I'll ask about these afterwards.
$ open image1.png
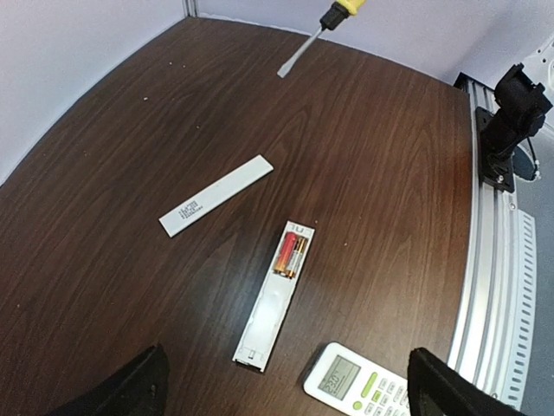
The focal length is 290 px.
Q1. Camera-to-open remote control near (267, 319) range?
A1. 254 millimetres

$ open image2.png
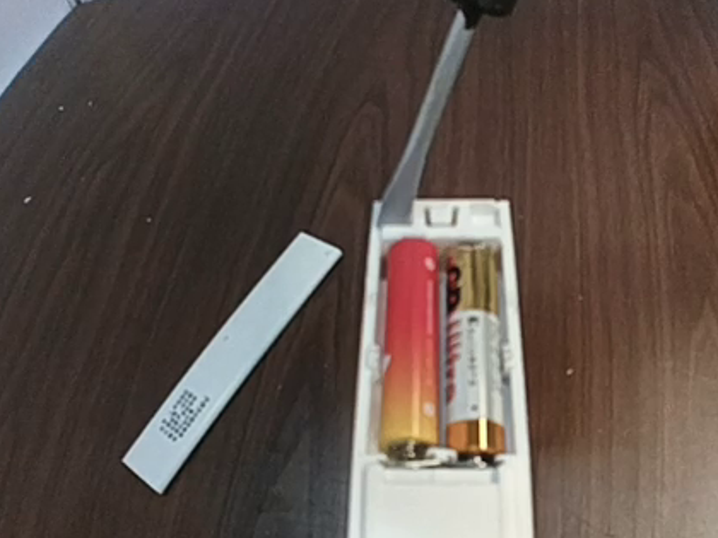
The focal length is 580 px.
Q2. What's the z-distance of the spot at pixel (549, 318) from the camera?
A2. 257 millimetres

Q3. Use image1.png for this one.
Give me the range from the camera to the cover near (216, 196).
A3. 337 millimetres

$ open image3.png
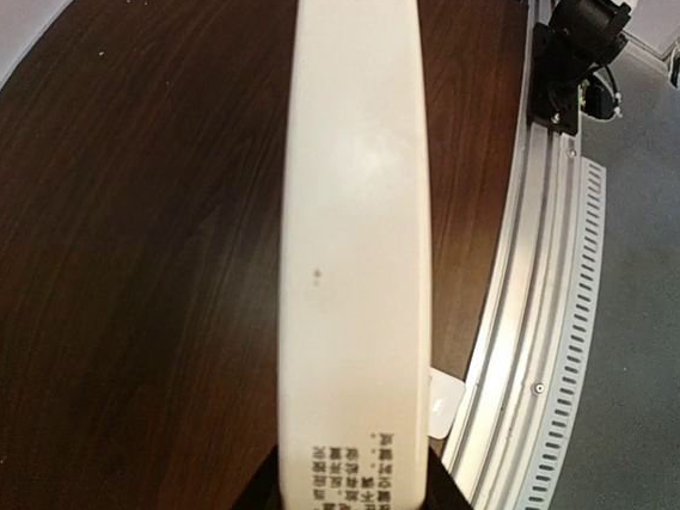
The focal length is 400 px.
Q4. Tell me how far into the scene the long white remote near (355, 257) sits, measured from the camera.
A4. 72 millimetres

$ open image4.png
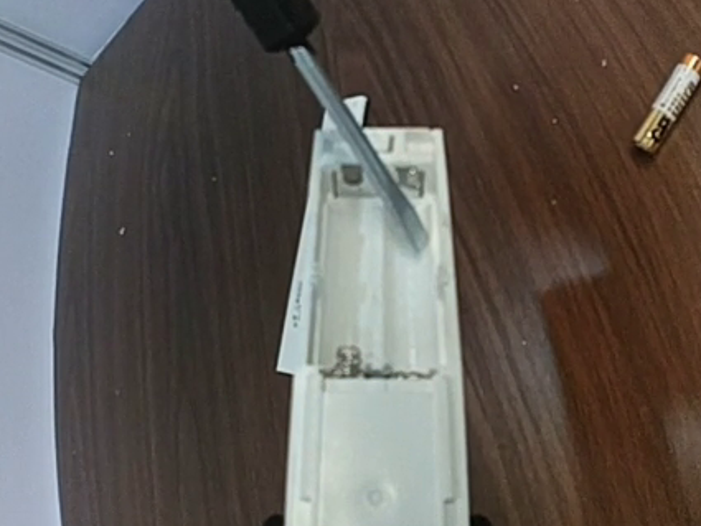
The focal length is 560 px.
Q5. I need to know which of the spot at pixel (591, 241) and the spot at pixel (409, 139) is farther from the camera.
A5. the spot at pixel (591, 241)

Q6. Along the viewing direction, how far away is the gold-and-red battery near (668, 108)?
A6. 178 millimetres

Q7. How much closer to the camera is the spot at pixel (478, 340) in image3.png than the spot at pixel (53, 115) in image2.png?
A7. 117 millimetres

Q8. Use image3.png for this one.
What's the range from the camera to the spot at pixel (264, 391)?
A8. 329 millimetres

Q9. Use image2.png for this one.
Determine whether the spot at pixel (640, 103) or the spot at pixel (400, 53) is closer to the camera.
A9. the spot at pixel (640, 103)

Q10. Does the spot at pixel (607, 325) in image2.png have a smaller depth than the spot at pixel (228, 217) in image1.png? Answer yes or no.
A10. yes

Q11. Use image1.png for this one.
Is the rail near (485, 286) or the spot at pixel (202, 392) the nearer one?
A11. the spot at pixel (202, 392)

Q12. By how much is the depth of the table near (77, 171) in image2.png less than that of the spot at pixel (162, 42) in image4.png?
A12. 108 millimetres

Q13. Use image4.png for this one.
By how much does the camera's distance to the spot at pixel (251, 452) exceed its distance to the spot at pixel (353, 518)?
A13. 211 millimetres

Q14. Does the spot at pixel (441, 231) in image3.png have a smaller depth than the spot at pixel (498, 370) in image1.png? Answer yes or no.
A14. no

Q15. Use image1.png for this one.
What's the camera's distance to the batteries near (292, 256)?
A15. 286 millimetres

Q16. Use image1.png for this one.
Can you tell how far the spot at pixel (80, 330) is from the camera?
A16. 252 millimetres

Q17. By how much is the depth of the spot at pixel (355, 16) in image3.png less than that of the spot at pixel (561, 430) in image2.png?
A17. 146 millimetres

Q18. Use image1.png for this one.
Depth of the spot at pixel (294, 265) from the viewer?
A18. 281 millimetres

